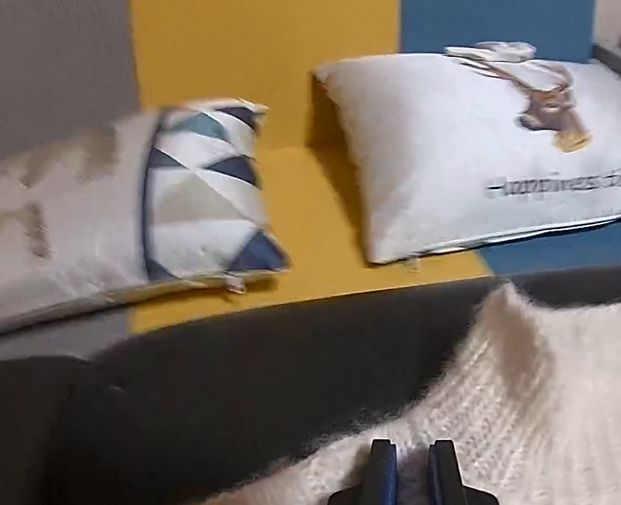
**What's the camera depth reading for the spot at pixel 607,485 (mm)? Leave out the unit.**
93

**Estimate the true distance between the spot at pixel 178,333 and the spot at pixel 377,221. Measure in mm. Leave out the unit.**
325

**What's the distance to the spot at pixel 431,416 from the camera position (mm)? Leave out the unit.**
123

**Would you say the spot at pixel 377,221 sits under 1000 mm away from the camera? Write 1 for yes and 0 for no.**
1

